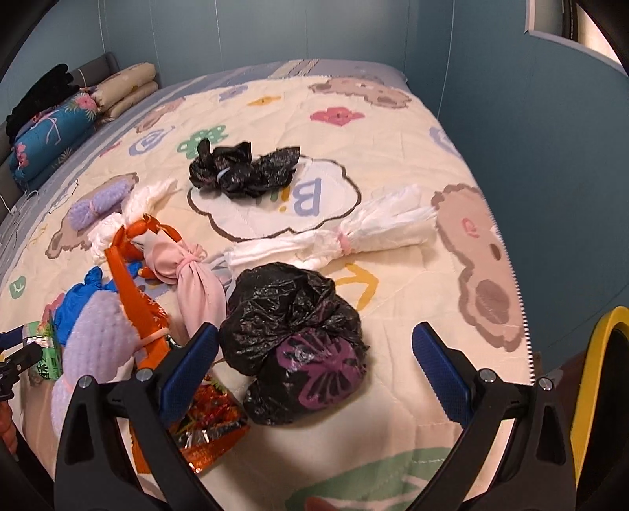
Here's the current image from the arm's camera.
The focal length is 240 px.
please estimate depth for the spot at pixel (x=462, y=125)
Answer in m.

0.937 m

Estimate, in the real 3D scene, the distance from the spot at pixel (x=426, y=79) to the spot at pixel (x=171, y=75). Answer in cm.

182.7 cm

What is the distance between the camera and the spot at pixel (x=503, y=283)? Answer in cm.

15.7 cm

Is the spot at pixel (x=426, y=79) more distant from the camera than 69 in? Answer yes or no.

No

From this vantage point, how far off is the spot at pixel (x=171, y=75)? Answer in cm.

121.9 cm

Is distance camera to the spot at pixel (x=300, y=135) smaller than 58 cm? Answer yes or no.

Yes

